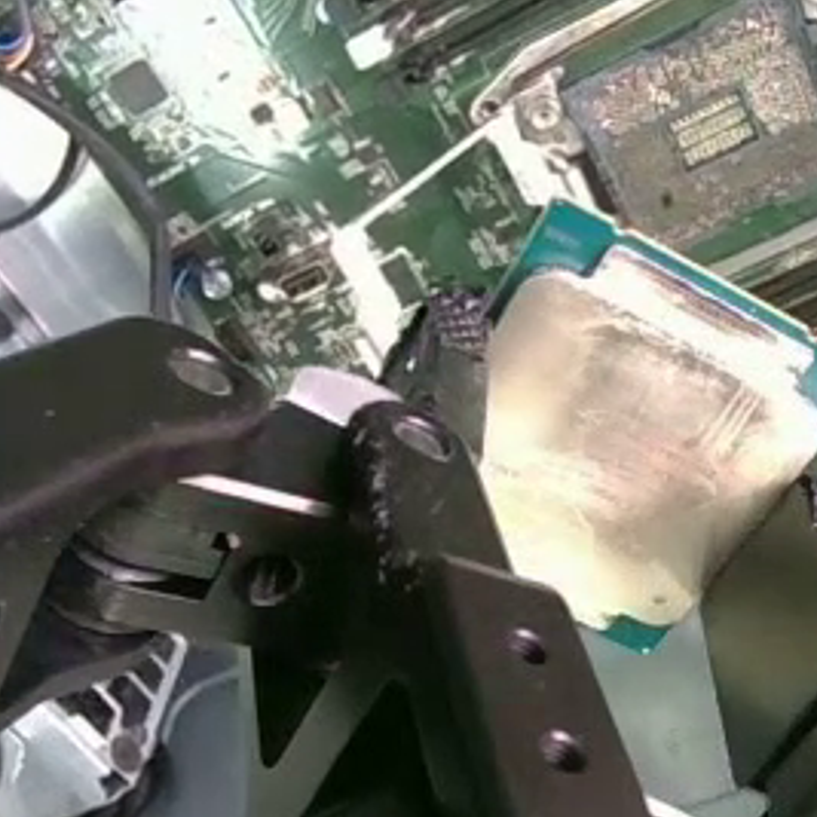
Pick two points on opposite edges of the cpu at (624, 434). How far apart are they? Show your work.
True size ≈ 4.0 cm
Endpoints: (485, 356), (760, 511)
Size in the image = √((760 − 485)² + (511 − 356)²) = 316 px
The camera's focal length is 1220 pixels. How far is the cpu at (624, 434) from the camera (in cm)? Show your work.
Distance = focal length × true size ÷ size in the image = 1220 × 4.0 ÷ 316 = 15.4 cm
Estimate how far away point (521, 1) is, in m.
0.280
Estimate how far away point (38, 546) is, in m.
0.084
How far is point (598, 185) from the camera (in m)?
0.302
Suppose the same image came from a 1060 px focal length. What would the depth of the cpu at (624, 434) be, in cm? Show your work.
Distance = focal length × true size ÷ size in the image = 1060 × 4.0 ÷ 316 = 13.4 cm
